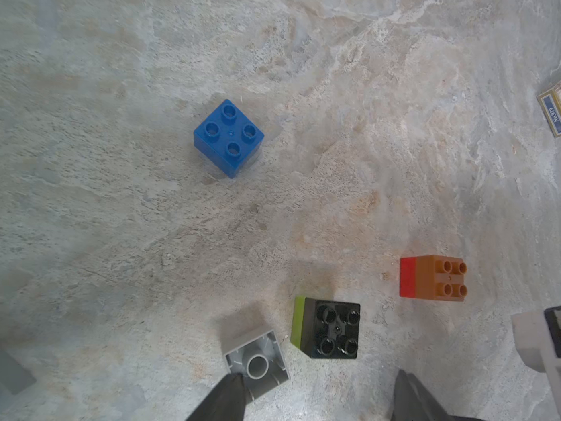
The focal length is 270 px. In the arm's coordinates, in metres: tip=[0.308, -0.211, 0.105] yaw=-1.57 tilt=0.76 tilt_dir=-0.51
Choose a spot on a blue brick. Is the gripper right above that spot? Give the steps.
Blue brick: pixel (228, 138)
Going straight down, the gripper lands at: (269, 343)
Gap right in the picture ≈ -0.029 m
Gap up in the picture ≈ 0.114 m
Picture right, in the arm's axes = (cos(yaw), sin(yaw)) = (cos(-1.57), sin(-1.57)) = (0.001, -1.000)
Picture up, in the arm's axes = (-sin(yaw), cos(yaw)) = (1.000, 0.001)
Move = gap right · picture right + gap up · picture up = -0.029 · (0.001, -1.000) + 0.114 · (1.000, 0.001) = (0.114, 0.029) m
Goal = tip + move = (0.308, -0.211) + (0.114, 0.029) = (0.422, -0.182) m
Length of the move = √(0.114² + 0.029²) = 0.118 m
Lined up (within 0.02 m)? 0.118 ≥ 0.02, so no
